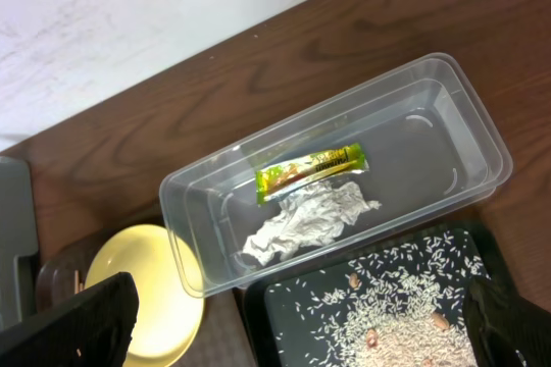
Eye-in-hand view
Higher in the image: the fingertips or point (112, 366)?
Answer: In the image, the fingertips appear higher than point (112, 366).
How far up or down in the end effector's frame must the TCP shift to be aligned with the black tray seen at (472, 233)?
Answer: In the gripper's own frame, the vertical correction needed to align with the black tray seen at (472, 233) is 0.127 metres down.
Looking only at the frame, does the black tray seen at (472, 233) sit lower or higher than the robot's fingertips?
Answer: The black tray seen at (472, 233) is higher in the frame.
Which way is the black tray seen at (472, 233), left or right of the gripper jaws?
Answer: Horizontally, the black tray is offset from the gripper to the right.
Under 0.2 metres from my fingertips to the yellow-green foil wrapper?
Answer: No.
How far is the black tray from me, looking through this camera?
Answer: From where the picture was taken, the black tray is about 0.354 metres away.
